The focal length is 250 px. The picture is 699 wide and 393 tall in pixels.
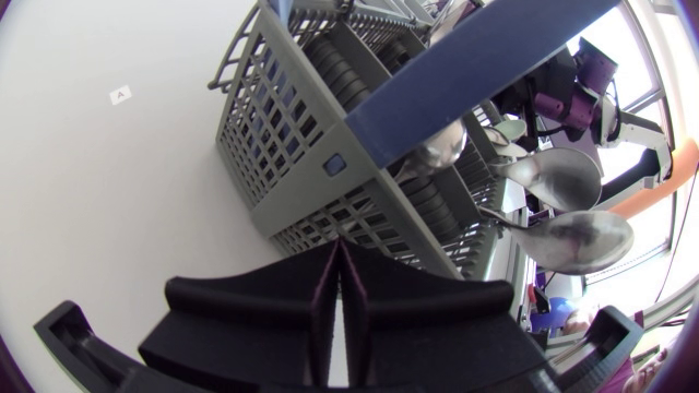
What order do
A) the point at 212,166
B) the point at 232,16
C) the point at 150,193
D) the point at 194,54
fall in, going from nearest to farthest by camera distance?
the point at 150,193 → the point at 212,166 → the point at 194,54 → the point at 232,16

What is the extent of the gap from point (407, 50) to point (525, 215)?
47.0 cm

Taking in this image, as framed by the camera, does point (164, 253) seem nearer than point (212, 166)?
Yes

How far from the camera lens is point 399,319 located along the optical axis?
3.9 cm

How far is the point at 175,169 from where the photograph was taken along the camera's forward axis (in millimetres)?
147

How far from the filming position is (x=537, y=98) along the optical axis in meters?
0.192

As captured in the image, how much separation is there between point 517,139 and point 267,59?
23.1 cm

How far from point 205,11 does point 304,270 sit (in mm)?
309

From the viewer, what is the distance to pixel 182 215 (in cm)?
13.9

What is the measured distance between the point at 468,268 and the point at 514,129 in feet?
0.542

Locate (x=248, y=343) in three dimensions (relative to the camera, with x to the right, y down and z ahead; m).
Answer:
(-0.017, 0.030, 0.036)

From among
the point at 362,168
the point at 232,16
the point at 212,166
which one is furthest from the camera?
the point at 232,16

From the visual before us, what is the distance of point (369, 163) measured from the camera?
0.078 m

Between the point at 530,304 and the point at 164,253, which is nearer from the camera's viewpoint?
the point at 164,253

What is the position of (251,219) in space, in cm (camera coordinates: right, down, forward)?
(-6.1, 2.9, 16.5)

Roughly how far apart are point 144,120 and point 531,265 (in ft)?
2.128

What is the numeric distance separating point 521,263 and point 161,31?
2.096ft

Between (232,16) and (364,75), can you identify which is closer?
(364,75)

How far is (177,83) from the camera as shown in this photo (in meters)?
0.169

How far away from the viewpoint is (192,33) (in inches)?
7.65

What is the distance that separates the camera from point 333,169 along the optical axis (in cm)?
8.9

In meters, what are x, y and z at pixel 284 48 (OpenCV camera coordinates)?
(-0.020, -0.048, 0.082)

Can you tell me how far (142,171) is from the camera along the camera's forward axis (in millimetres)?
131
